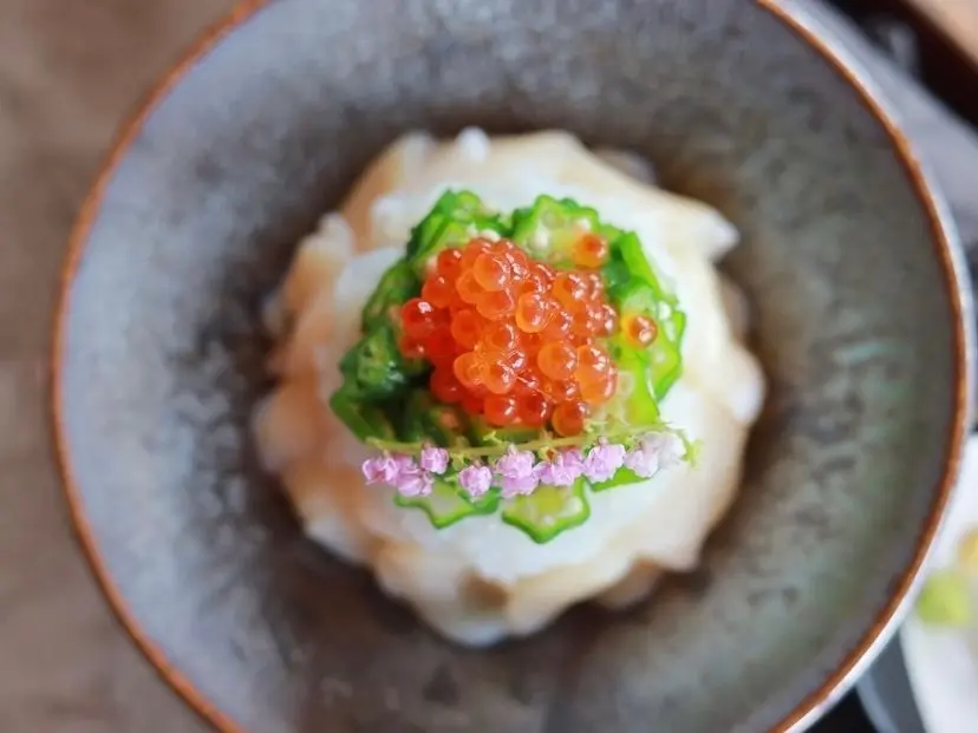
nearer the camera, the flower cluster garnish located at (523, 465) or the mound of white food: The flower cluster garnish.
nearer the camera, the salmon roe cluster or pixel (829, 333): The salmon roe cluster.
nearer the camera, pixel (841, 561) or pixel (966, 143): Pixel (841, 561).
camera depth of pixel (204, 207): 364 mm.
